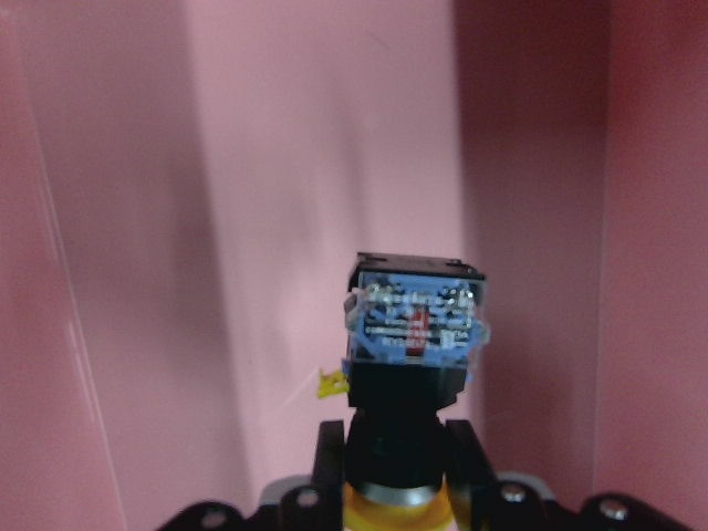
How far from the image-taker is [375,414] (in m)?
0.136

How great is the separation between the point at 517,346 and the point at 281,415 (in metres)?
0.103

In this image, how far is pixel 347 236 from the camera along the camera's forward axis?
20.0cm

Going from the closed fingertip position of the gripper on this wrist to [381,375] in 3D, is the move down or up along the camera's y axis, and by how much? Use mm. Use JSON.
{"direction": "up", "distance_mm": 30}

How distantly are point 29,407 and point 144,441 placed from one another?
5.1cm

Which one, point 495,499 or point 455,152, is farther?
point 455,152

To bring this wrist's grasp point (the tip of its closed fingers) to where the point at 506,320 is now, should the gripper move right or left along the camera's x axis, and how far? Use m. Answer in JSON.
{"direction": "right", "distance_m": 0.050}

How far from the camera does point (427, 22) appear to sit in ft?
0.605

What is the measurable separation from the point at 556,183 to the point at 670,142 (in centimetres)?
4.0

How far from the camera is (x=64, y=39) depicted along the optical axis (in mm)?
173

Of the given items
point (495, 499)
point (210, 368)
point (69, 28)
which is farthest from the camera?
point (210, 368)

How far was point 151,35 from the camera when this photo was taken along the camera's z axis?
0.177m

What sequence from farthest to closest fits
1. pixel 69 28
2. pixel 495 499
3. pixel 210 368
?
pixel 210 368 > pixel 69 28 > pixel 495 499

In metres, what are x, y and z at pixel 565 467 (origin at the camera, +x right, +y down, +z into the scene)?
(0.095, 0.091, 0.232)

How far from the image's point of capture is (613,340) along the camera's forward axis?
0.701 ft

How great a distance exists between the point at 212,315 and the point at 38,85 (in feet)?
0.330

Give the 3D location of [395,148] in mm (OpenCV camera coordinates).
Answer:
(15, -45, 194)

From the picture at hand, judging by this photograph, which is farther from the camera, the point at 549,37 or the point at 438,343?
the point at 549,37

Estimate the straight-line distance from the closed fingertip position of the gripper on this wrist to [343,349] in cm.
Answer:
5.8

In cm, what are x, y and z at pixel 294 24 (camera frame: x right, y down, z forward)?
(-2.1, -8.6, 18.1)

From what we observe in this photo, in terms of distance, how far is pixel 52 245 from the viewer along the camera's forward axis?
0.186 meters

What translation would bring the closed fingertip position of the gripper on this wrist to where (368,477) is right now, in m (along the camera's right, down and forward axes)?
(-0.009, -0.002, -0.024)

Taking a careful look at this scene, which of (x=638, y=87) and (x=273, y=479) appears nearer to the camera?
(x=638, y=87)

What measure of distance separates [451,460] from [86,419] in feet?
0.474

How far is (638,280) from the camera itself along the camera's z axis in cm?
19.6

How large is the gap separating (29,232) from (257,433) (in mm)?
115

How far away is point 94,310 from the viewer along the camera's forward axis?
19.5 cm
